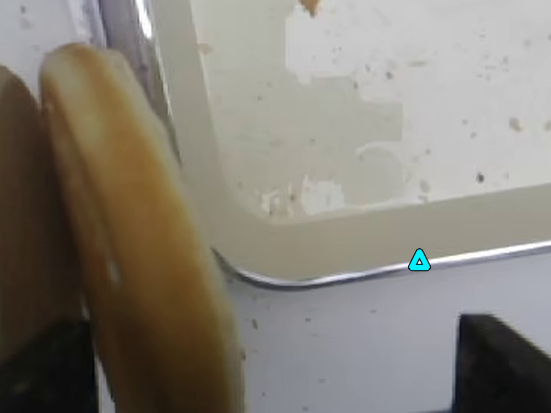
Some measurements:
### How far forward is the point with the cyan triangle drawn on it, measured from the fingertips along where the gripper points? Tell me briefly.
0.071 metres from the fingertips.

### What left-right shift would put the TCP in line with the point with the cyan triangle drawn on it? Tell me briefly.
0.039 metres right, roughly.

